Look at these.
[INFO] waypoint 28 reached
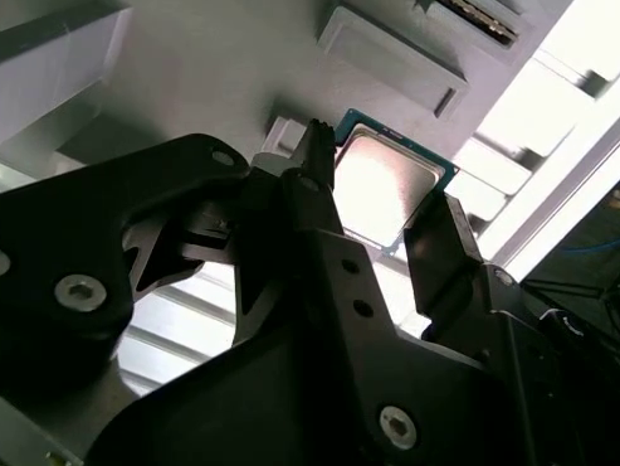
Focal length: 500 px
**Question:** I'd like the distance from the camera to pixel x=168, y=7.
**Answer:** 18.8 centimetres

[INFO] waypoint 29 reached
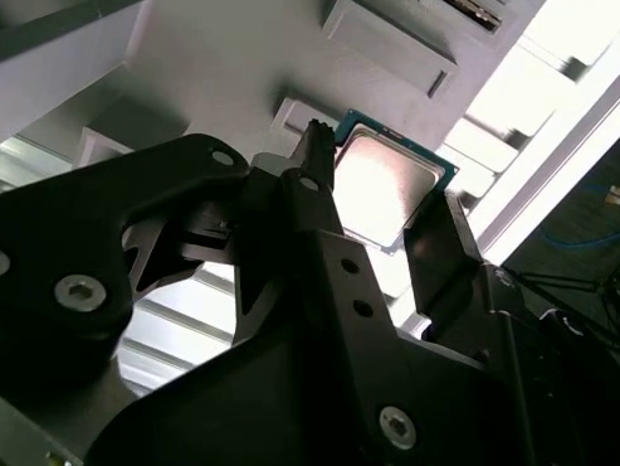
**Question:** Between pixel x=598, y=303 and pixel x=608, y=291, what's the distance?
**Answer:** 7.4 centimetres

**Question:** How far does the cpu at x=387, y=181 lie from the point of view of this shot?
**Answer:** 15.5 centimetres

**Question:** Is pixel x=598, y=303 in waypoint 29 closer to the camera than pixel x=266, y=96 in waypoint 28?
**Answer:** Nope

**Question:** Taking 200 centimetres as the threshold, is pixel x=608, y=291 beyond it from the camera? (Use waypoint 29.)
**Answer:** Nope

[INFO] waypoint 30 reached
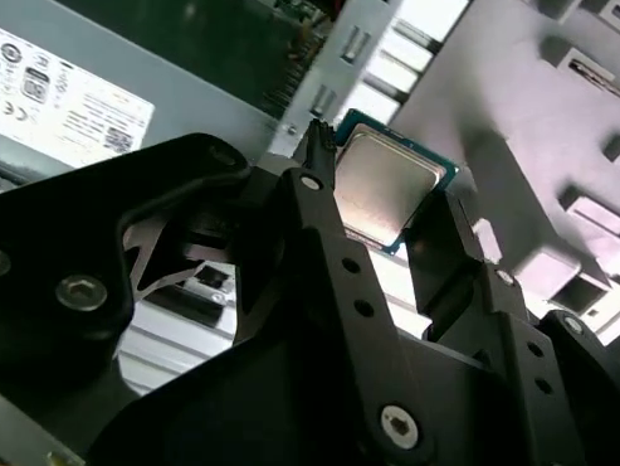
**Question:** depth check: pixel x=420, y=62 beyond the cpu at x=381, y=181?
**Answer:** Yep

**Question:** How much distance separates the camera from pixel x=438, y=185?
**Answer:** 15.2 centimetres

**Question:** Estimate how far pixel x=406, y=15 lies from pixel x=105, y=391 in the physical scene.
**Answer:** 30.2 centimetres

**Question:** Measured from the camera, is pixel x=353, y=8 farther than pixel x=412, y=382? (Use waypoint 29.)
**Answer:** Yep

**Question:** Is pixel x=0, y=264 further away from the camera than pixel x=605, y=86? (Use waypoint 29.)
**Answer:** Nope

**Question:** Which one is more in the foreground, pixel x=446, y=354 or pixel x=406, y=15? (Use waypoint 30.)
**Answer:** Pixel x=446, y=354

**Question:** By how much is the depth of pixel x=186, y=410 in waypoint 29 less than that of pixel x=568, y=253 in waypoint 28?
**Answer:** 119.3 centimetres

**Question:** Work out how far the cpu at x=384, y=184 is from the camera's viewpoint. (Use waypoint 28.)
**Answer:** 15.5 centimetres

